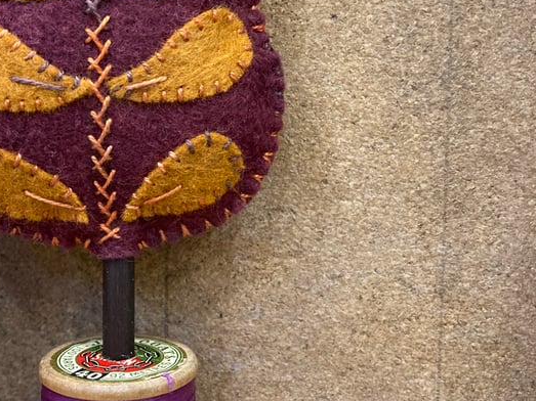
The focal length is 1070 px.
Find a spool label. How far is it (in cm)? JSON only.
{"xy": [121, 369], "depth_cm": 21.3}
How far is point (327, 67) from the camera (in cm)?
23.6
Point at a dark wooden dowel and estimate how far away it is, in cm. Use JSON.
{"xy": [118, 309], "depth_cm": 21.6}
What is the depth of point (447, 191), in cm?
23.5
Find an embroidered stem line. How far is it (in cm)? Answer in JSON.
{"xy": [100, 80], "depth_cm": 19.4}
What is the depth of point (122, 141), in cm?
19.6
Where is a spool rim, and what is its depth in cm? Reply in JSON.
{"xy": [125, 384], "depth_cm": 20.7}
